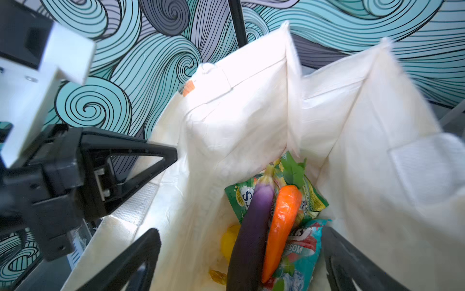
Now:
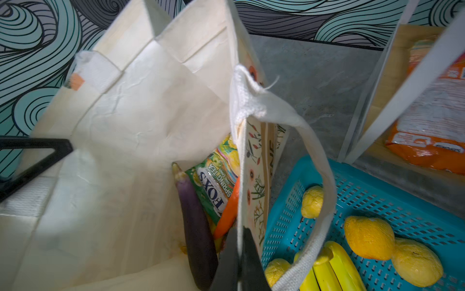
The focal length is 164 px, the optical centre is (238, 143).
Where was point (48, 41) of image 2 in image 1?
[109, 34]
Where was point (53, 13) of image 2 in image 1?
[120, 10]
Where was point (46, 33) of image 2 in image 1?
[109, 26]
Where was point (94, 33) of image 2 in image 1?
[150, 34]
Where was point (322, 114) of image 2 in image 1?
hidden
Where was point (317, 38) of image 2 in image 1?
hidden
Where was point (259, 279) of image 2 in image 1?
on the gripper
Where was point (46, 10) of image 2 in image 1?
[115, 5]
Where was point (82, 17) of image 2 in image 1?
[144, 18]
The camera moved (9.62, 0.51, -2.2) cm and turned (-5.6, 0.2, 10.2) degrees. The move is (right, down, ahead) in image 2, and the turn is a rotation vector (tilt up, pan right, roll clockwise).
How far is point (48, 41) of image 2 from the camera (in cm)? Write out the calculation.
Same point in image 1: (109, 34)
Lens distortion: small, but non-square pixels can throw off triangulation
Depth ≈ 37.4 cm
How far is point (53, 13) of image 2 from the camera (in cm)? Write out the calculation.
Same point in image 1: (120, 10)
Lens distortion: small, but non-square pixels can throw off triangulation
Depth ≈ 36.6 cm
